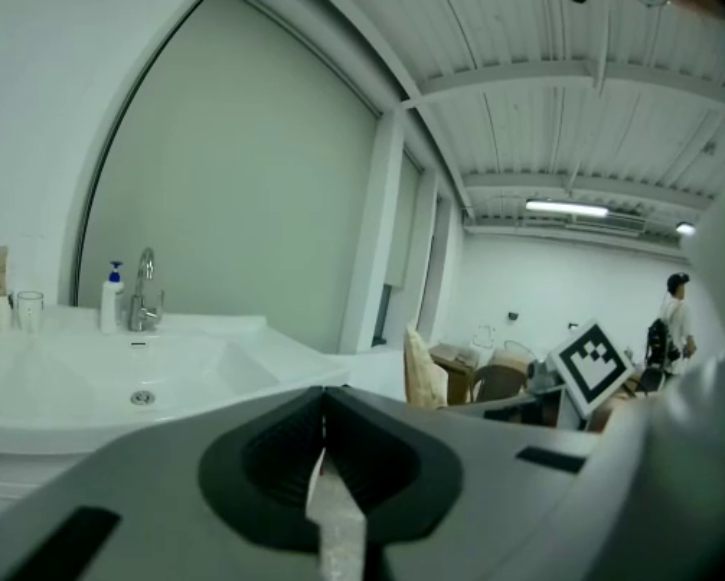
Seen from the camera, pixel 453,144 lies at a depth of 223.4 centimeters.
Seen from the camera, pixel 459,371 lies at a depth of 175.3 centimeters.
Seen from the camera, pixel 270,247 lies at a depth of 99.4 centimeters.
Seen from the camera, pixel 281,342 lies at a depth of 75.7 centimeters.
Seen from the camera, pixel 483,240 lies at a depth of 390.0 centimeters.
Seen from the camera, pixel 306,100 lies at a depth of 98.9 centimeters.
